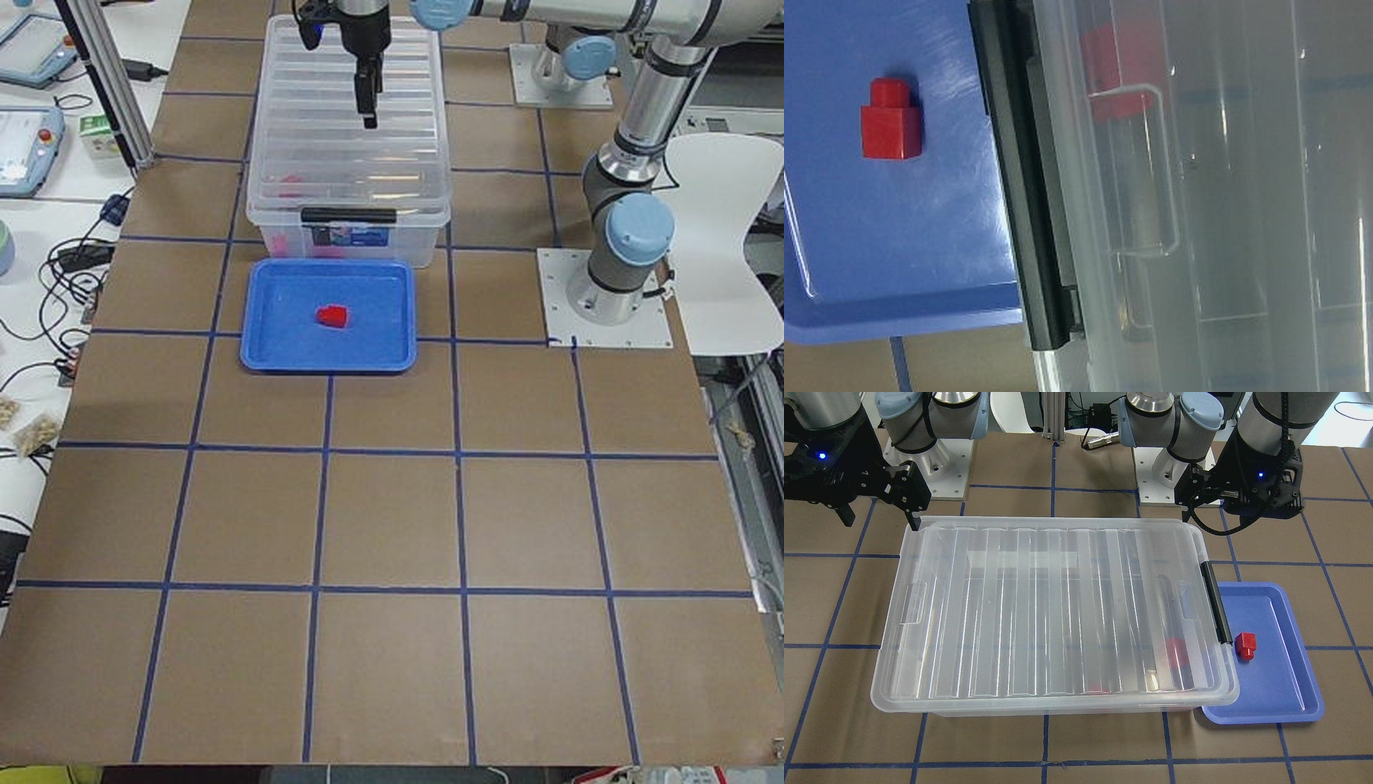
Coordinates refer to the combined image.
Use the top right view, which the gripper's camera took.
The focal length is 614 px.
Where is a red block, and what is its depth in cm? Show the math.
Location: (889, 126)
Opposite edges: (890, 77), (890, 159)
Span in pixels = 159 - 77 = 82 px
Actual span ≈ 6.0 cm
Distance from the camera = focal length * actual span / span in pixels = 614 * 6.0 / 82 = 44.9 cm
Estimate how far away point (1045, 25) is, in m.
0.286
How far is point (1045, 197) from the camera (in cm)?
30.7
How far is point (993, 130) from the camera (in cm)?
29.7
